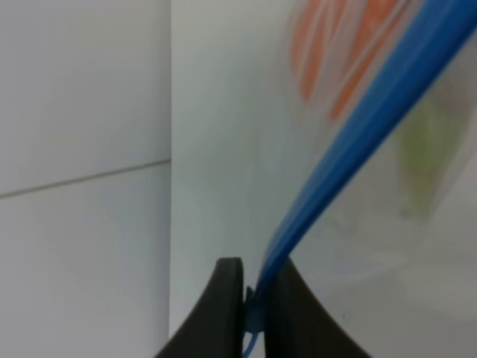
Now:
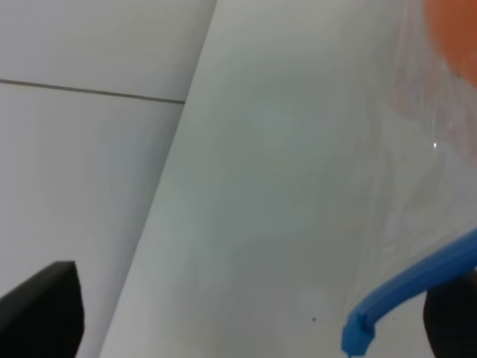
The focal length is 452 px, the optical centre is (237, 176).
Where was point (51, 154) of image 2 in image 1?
[65, 231]
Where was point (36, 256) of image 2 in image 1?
[80, 322]
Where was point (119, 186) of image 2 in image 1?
[133, 241]
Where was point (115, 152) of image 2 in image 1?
[120, 213]
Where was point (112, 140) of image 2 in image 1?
[115, 203]
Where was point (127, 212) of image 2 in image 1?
[148, 262]
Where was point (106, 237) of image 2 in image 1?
[136, 289]
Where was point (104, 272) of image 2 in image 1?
[144, 319]
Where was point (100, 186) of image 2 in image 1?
[117, 246]
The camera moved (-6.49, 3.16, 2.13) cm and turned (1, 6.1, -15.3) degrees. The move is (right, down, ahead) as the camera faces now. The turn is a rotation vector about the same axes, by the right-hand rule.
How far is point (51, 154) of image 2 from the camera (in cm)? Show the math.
Match in image 1: (65, 231)
Lens distortion: small
Without the rotation = (65, 231) rotated by (-1, -6.1, 15.3) degrees = (-3, 185)
Shift in x = -3 − 51 = -54 px
Pixels from centre = -3 − 237 = -240 px
Depth = (focal length × move right − pixels from centre × move ahead) / shift = (452 × (-6.49) − (-240) × 2.13) / (-54) = (-2933.48 − (-511.2)) / (-54) = -2422.28 / (-54) = 44.9 cm
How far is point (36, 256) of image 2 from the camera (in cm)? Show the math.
Match in image 1: (80, 322)
Lens distortion: small
Without the rotation = (80, 322) rotated by (-1, -6.1, 15.3) degrees = (-13, 282)
Shift in x = -13 − 36 = -49 px
Pixels from centre = -13 − 237 = -250 px
Depth = (focal length × move right − pixels from centre × move ahead) / shift = (452 × (-6.49) − (-250) × 2.13) / (-49) = (-2933.48 − (-532.5)) / (-49) = -2400.98 / (-49) = 49.0 cm
